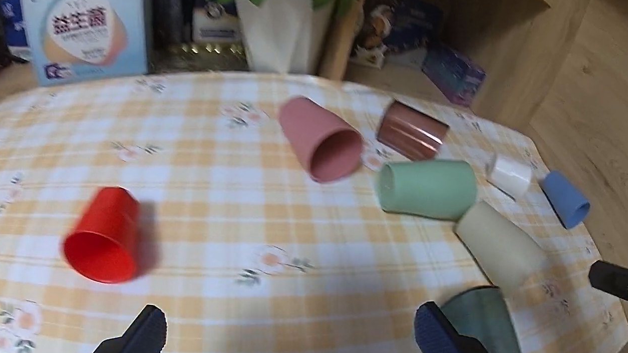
Someone meant to say 'the right one' of the pink cup at (308, 129) and the red cup at (99, 249), as the camera sees them, but said 'the left one' by mistake. Which did they intend, the pink cup at (308, 129) or the red cup at (99, 249)? the pink cup
Would the teal cup at (430, 188) be in the half of this photo touching the neighbouring image if the neighbour went on the left? no
From the camera's view, to catch the red cup at (99, 249) before it topples sideways into the pink cup at (308, 129), put the support on its left or right side? right
If the items were numbered upward starting from the bottom of the picture, which of the pink cup at (308, 129) or the red cup at (99, 249) gets the smaller number? the red cup
